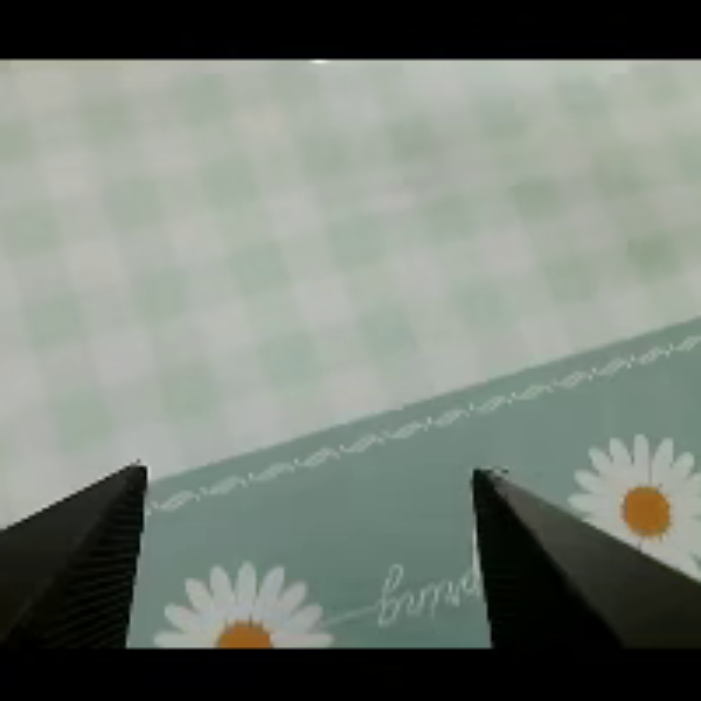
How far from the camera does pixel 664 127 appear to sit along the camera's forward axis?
2.384 ft

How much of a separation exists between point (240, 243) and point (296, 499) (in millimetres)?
195

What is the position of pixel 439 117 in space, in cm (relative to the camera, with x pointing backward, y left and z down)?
(-69.3, -7.3, -19.0)

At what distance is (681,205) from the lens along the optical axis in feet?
2.320

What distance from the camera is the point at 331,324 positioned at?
62.6 cm

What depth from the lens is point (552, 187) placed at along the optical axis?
27.21 inches

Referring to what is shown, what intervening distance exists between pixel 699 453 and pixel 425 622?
0.816 ft

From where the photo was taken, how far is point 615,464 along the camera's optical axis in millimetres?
634

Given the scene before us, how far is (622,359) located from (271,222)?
29.0 centimetres

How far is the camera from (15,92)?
25.06 inches

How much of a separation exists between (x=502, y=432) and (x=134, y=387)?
10.60 inches

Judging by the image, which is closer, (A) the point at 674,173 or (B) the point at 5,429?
(B) the point at 5,429

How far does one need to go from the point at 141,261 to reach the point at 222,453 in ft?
0.507

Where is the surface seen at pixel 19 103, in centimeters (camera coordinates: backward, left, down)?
(-63.5, 25.1, -18.8)

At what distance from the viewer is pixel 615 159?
2.326 ft

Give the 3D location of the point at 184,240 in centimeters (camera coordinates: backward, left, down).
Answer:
(-62.4, 12.4, -8.2)

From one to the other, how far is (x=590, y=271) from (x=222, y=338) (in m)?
0.295

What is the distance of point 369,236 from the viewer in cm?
65.1

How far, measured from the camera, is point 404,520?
59.5 cm
